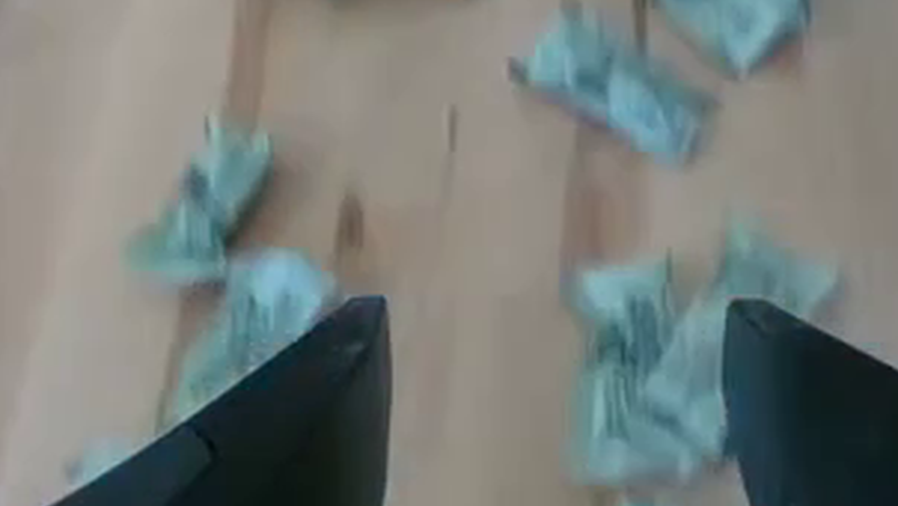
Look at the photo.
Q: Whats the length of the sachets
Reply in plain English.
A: I'd guess 5.3 centimeters.
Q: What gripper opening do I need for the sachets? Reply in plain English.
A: Something like 2.4 centimeters.
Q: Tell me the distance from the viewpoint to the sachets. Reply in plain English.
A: Depth: 26.9 centimeters.
